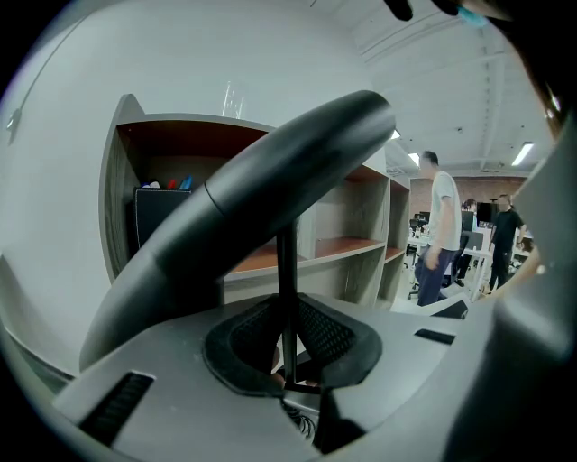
Operator: how far between point (402, 170) and the thin black stem at pixel (287, 270)
a: 41692 mm b: 21542 mm c: 11130 mm d: 5751 mm
Robot: d: 5751 mm
Operator: Estimate depth: the thin black stem at pixel (287, 270).
a: 198 mm b: 94 mm
Robot: b: 94 mm
Operator: How far away from the viewer does point (402, 170) sit?
a: 1050 mm b: 3675 mm c: 1965 mm
Robot: b: 3675 mm
Operator: How far away does point (279, 165) sit from the point where this was shot?
a: 15 mm b: 31 mm c: 64 mm
Robot: c: 64 mm
Operator: Which object has the greater depth, point (409, 180) or point (264, 307)?
a: point (264, 307) b: point (409, 180)
Robot: b: point (409, 180)
Operator: Point (357, 217) — depth?
a: 461 mm b: 846 mm
Robot: a: 461 mm
